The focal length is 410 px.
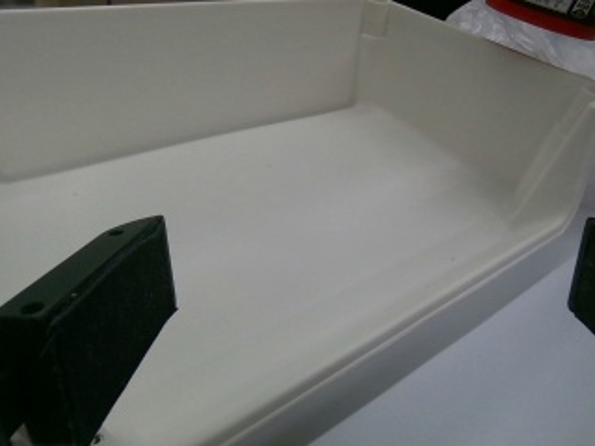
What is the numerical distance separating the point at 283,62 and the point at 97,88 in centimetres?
12.0

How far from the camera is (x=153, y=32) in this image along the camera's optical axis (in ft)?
0.770

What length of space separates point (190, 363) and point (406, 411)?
0.085m

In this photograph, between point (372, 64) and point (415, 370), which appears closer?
point (415, 370)

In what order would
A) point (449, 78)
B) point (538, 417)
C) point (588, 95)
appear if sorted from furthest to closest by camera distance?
point (449, 78)
point (588, 95)
point (538, 417)

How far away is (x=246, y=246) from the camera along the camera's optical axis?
20.8cm

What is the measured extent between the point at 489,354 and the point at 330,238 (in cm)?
9.5

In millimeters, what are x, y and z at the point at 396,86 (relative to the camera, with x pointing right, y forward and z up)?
(77, 307, 106)

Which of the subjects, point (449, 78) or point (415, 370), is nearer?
point (415, 370)

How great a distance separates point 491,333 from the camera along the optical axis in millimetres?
177

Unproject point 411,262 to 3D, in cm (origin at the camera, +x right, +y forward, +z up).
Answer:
(6.0, 20.6, -2.1)

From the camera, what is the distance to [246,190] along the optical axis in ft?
0.793

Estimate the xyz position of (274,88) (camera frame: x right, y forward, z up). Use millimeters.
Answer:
(-16, 290, 96)

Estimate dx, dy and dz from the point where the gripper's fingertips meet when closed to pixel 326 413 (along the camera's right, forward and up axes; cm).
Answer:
(-0.8, 3.6, -6.3)

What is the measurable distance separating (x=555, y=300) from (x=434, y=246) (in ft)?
0.213

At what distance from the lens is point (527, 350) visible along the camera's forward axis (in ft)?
0.563

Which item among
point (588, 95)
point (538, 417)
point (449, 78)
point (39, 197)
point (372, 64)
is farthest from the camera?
point (372, 64)

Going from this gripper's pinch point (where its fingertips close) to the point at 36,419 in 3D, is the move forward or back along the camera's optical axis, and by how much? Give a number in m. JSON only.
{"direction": "back", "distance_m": 0.053}

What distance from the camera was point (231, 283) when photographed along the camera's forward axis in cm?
19.0

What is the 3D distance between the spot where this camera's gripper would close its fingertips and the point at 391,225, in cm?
11.9

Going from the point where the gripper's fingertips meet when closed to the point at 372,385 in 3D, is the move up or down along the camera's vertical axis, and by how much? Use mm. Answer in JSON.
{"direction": "down", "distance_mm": 57}

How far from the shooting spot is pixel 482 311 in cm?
18.5

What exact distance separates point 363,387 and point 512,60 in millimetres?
202

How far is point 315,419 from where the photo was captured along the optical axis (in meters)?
0.146

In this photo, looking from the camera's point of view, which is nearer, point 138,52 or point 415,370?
point 415,370

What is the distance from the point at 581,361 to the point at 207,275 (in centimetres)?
17.3

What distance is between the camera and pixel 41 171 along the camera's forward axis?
0.780 ft
